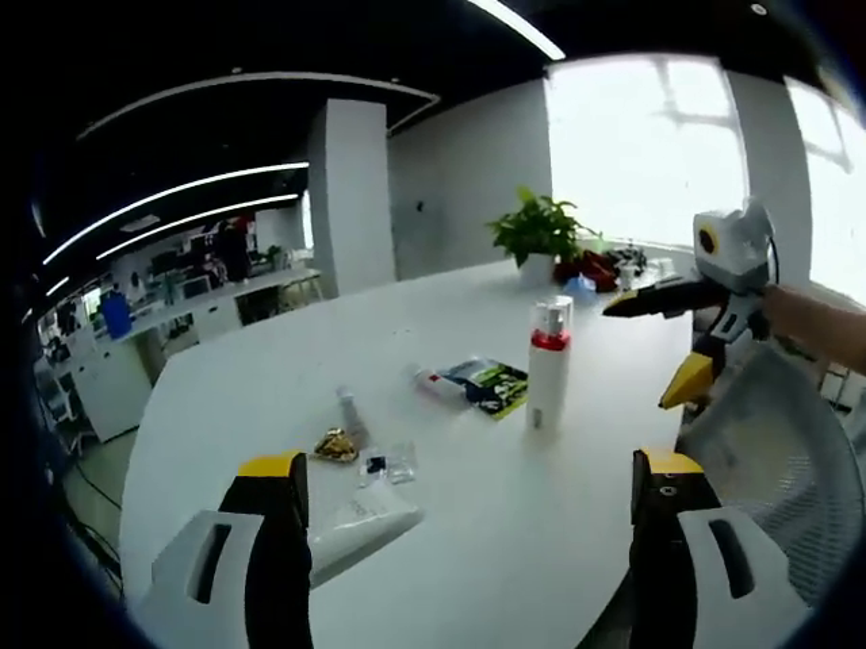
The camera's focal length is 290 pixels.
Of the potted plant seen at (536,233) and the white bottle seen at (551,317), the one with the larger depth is the potted plant.
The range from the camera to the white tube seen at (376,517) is 21.8 cm.
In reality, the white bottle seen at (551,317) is 4.2 cm wide.
